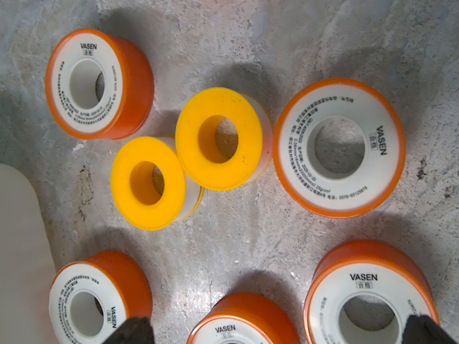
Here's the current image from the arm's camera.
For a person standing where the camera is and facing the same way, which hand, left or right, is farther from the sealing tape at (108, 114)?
Right.
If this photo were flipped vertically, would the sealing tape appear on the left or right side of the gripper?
Left.
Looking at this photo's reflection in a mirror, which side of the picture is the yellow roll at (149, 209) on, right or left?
Right.
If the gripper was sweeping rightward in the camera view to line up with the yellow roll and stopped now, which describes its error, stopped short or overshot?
Overshot.
